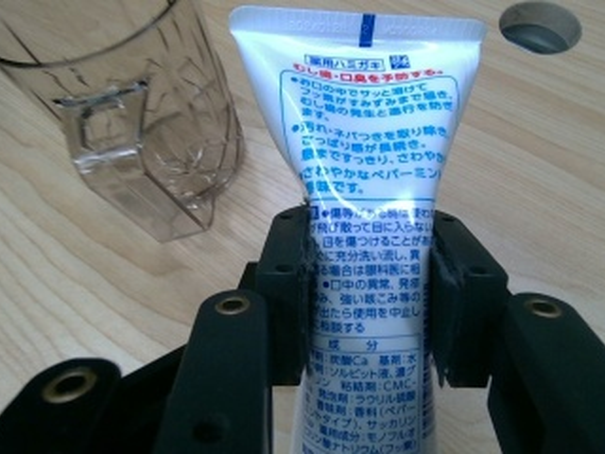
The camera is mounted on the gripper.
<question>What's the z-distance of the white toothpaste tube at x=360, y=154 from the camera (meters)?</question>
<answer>It's roughly 0.088 m from the lens.</answer>
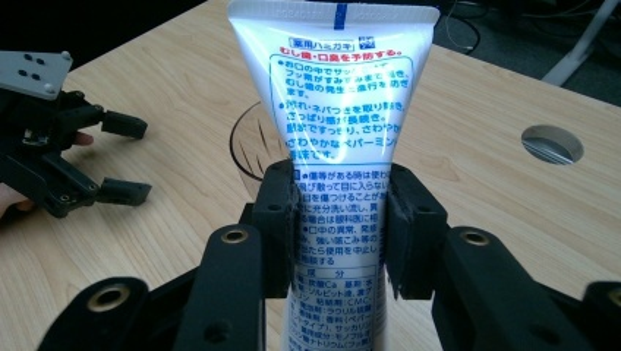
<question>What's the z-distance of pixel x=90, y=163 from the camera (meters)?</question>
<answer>It's roughly 0.337 m from the lens.</answer>
